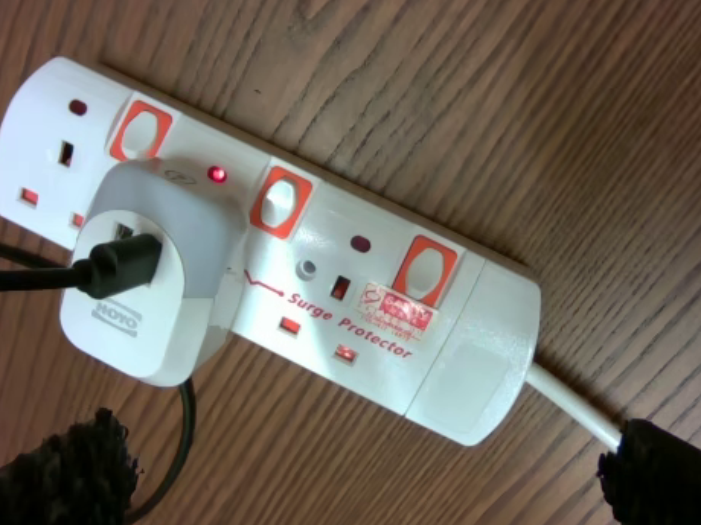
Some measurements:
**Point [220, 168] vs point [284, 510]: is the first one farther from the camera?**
No

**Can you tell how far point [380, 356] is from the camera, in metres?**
Around 0.175 metres

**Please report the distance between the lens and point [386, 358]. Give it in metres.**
Around 0.175 metres

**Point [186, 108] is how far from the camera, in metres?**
Around 0.181 metres

